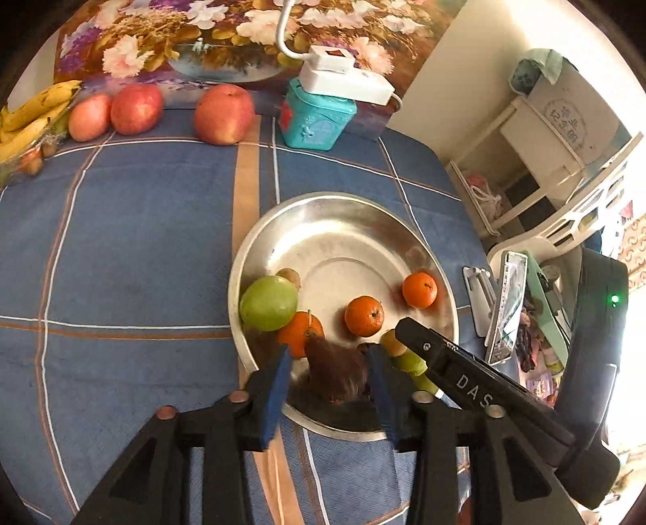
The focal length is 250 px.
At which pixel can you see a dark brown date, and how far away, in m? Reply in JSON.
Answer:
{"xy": [337, 374], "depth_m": 0.157}

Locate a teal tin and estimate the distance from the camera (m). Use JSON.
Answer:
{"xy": [315, 117], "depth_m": 0.252}

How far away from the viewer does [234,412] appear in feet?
0.216

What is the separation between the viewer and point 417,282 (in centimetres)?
25.0

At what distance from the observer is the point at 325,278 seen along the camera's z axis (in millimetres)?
239

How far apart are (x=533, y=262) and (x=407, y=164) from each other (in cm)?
37.5

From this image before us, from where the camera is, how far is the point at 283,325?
16.9 cm

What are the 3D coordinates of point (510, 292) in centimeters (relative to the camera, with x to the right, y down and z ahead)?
(25.8, 1.3, 27.8)

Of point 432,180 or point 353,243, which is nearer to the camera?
point 353,243

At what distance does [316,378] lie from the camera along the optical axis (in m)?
0.166

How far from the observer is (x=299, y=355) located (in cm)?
18.2

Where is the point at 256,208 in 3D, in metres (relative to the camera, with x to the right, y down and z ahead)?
(-0.068, -0.073, 0.228)

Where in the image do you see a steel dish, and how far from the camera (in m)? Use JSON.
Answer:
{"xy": [323, 218], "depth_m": 0.247}

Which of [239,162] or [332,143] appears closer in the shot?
[239,162]

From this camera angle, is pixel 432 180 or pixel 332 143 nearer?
pixel 332 143

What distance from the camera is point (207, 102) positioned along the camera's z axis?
196 millimetres

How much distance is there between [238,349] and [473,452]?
0.145 metres

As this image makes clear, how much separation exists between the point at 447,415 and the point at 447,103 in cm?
56.0

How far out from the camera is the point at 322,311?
0.225 m

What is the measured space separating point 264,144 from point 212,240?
6.17 inches
